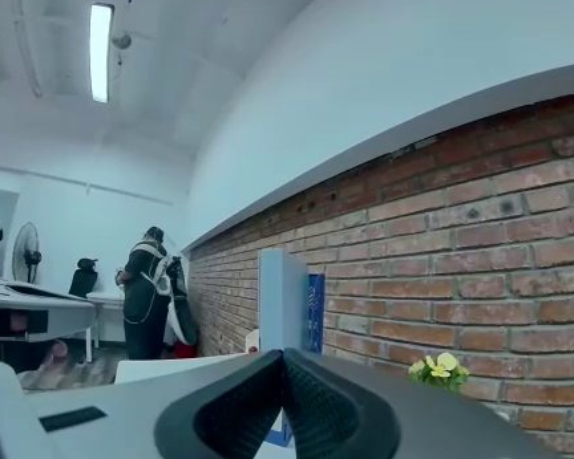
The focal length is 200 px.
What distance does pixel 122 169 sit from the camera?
2.440 m

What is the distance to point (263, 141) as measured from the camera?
107.5cm

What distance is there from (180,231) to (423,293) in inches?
121.46

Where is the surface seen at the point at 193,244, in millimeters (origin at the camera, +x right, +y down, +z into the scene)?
(-1062, 157, 2158)

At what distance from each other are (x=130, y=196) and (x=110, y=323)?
1.733 metres

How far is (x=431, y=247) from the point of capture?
454 mm

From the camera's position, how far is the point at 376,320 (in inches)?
20.34

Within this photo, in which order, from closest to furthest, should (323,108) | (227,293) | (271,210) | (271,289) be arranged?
(271,289) → (323,108) → (271,210) → (227,293)

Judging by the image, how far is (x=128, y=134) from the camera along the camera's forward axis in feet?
8.320

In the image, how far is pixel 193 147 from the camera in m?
3.084

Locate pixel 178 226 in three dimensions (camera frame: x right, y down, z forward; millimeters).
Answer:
(-1622, -78, 2825)

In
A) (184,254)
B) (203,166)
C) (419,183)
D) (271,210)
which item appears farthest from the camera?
(184,254)

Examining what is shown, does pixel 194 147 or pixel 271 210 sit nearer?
pixel 271 210

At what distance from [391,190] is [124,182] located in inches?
128.96

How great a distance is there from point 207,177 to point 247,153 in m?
0.984

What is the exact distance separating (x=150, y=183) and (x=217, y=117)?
1370 mm

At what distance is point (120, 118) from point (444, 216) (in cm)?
373.1

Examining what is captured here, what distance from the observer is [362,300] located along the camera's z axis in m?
0.572

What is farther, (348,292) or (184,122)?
(184,122)

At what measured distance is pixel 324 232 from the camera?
2.512ft

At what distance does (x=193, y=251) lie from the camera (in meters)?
2.547

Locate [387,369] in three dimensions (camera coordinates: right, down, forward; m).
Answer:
(0.282, 0.382, 0.443)

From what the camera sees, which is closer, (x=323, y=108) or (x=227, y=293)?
(x=323, y=108)
